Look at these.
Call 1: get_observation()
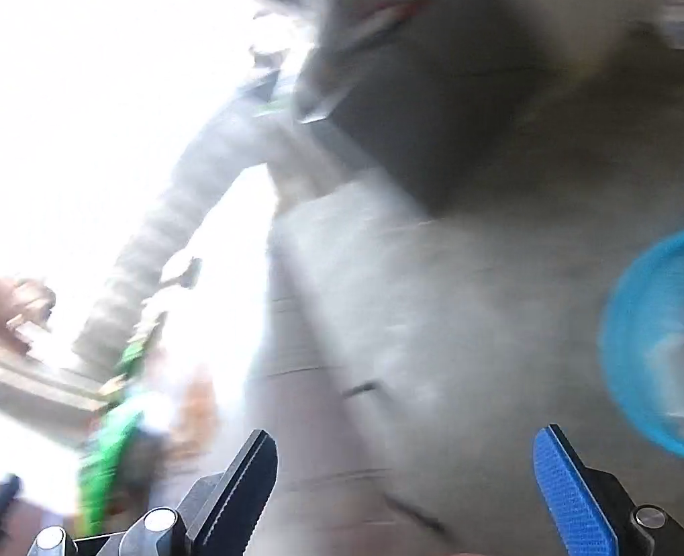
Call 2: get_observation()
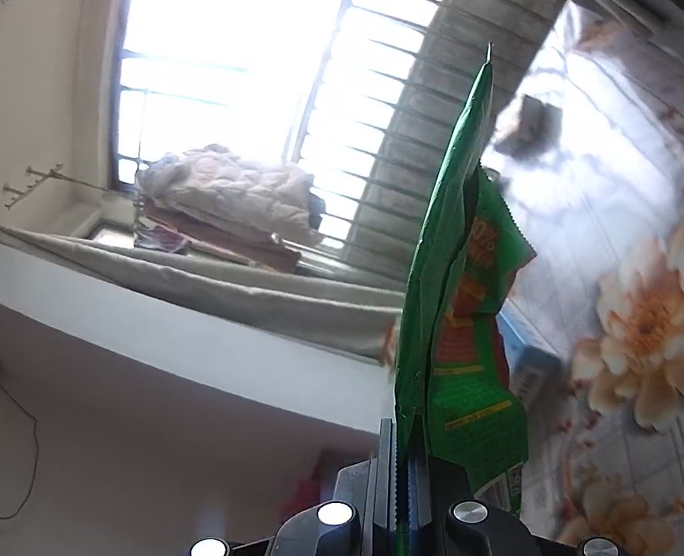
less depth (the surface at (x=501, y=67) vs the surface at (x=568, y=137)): the surface at (x=568, y=137)
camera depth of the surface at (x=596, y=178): 270mm
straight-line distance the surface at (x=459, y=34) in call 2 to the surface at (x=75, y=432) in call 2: 2525mm
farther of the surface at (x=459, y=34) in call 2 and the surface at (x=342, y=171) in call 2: the surface at (x=342, y=171) in call 2
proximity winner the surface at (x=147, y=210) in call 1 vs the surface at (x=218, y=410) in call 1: the surface at (x=218, y=410) in call 1
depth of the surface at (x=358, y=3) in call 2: 1702mm
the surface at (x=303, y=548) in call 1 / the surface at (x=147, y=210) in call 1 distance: 2243mm
